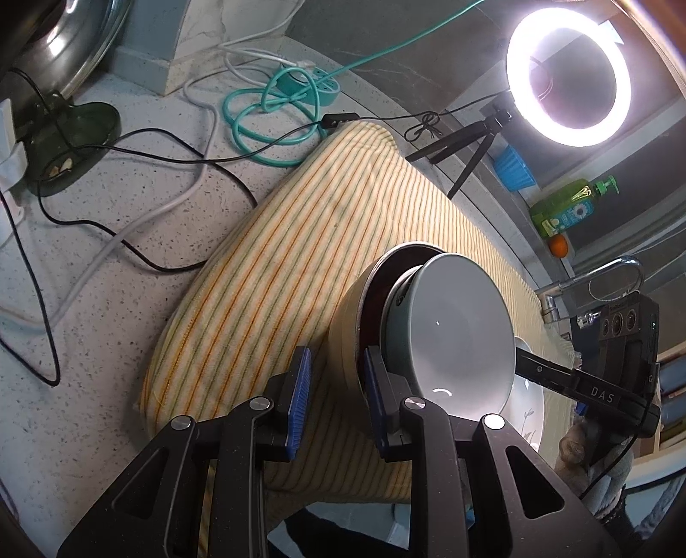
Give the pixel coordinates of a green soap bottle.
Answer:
(566, 206)

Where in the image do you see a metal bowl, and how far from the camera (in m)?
(343, 326), 0.136 m

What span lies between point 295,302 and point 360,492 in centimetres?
16.1

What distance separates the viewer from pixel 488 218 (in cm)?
54.2

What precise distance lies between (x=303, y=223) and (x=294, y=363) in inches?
5.62

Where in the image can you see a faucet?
(585, 278)

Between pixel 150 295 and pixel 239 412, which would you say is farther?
pixel 150 295

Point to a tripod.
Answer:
[566,73]

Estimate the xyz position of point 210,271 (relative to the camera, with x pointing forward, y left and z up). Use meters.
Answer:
(0.166, 0.087, 0.009)

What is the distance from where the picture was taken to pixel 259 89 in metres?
0.295

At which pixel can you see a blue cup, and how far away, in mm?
(512, 170), 444 mm

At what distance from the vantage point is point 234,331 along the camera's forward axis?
16.0 centimetres

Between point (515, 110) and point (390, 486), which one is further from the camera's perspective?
point (515, 110)

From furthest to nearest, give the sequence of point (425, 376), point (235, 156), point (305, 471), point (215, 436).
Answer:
1. point (235, 156)
2. point (305, 471)
3. point (425, 376)
4. point (215, 436)

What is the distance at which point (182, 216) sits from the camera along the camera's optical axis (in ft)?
0.635

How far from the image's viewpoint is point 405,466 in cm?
18.7

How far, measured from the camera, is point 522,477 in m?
0.045

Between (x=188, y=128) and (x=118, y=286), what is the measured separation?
0.632ft

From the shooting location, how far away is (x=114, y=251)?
0.151m

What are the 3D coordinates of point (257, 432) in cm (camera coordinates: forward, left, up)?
(6.8, 2.4, -4.5)

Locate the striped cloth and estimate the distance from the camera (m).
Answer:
[279, 266], 0.194 m

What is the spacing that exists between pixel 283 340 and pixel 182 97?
32.8 centimetres

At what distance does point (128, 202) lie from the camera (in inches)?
6.60
